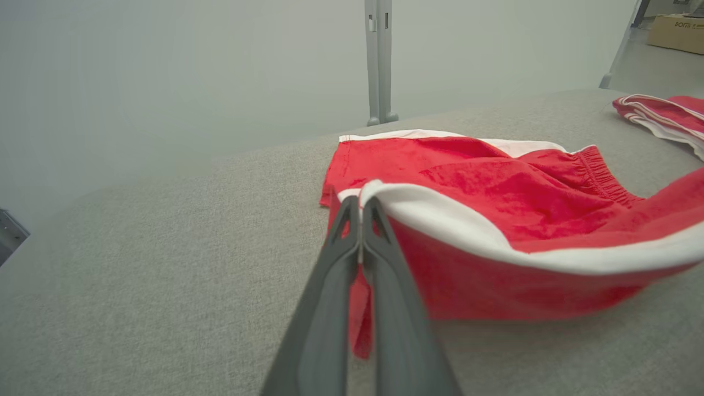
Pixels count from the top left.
Tell me the depth offset from the point at x=224, y=330 to the point at x=108, y=147. Measure in centimeters. Leave out the unit.
Answer: 41.3
how far away is the point at x=256, y=250 from the point at x=130, y=361
Measure in centimeters. Leave out the unit.
Answer: 10.8
how far the point at x=74, y=73 from the point at x=108, y=147
Measure in centimeters. Leave out the unit.
Answer: 16.3
distance camera the point at x=74, y=73
Measure in centimeters. Leave out the unit.
Answer: 50.1
From where this photo was taken, how far away is the point at x=247, y=271, in centimeters? Leave out the unit.
Answer: 21.4
Report the depth value at the point at x=646, y=297. Measure in centimeters. Leave out the unit.
Answer: 17.8
the camera and the point at x=256, y=250 more than 13 centimetres apart?
Answer: yes
